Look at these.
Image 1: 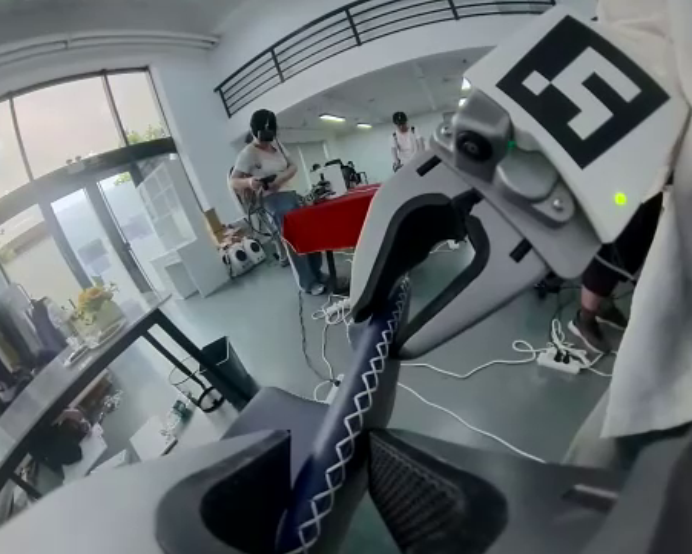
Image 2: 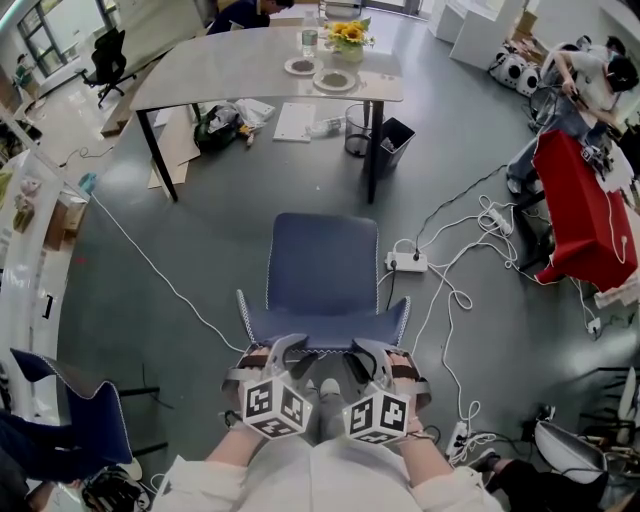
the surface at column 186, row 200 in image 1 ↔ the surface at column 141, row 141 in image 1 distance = 6.6 ft
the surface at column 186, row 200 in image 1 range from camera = 9.2 ft
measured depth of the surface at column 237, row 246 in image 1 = 11.3 ft
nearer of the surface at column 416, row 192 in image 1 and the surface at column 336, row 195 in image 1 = The surface at column 416, row 192 in image 1
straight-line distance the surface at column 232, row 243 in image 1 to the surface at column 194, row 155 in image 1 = 6.6 ft
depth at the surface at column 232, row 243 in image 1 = 12.5 ft
